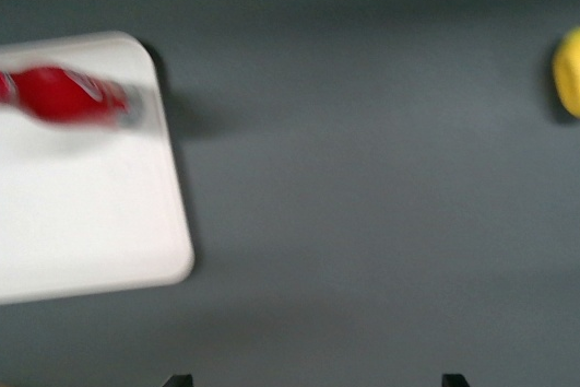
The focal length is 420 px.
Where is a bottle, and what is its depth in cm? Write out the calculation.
Location: (61, 95)
Endpoints: (60, 123), (64, 67)
Span in the image = √((64 − 60)² + (123 − 67)²) = 56 px
True span ≈ 4.4 cm
Depth = focal length × true span / span in the image = 420 × 4.4 / 56 = 33.0 cm
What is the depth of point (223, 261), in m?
0.49
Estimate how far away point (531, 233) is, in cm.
48.0
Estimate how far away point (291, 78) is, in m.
0.44
